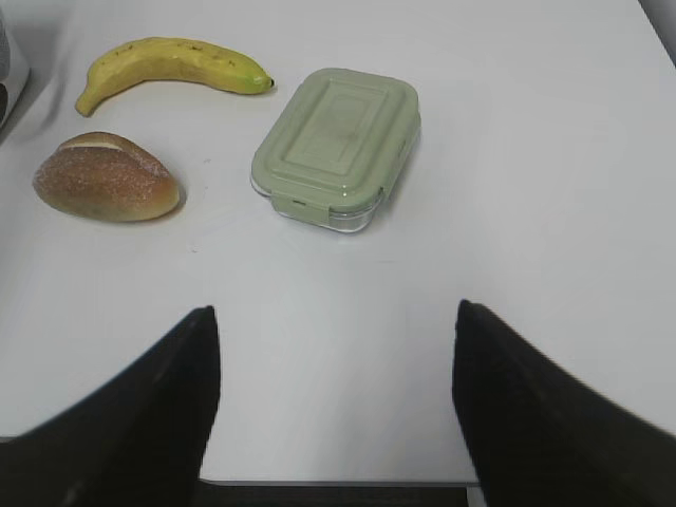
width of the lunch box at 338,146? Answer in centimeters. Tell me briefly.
Just about 10.6 cm.

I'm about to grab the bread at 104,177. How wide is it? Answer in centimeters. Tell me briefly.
About 7.0 cm.

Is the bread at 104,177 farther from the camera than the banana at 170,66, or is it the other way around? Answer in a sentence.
That would be the banana.

